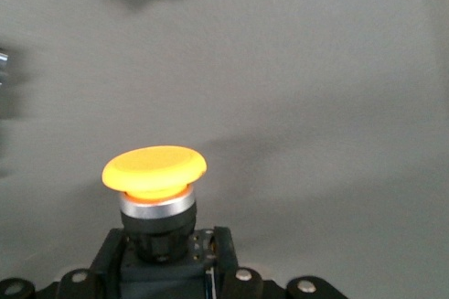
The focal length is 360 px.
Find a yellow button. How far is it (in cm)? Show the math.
Position in the image: (151, 175)
Endpoints: (107, 185), (205, 161)
Span in pixels = sqrt((205 - 107)**2 + (185 - 161)**2) = 101 px
True span ~ 3.8 cm
Distance = focal length * true span / span in pixels = 360 * 3.8 / 101 = 13.5 cm
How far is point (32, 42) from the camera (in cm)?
19.3
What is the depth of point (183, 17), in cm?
19.4
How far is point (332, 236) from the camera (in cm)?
22.0
